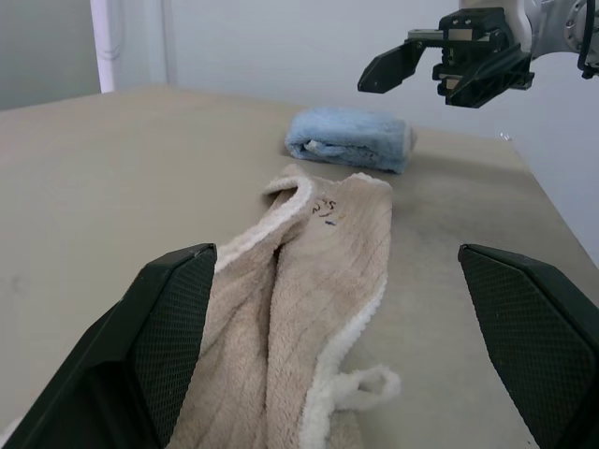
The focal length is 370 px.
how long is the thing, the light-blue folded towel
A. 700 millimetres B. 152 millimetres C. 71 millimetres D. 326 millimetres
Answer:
B
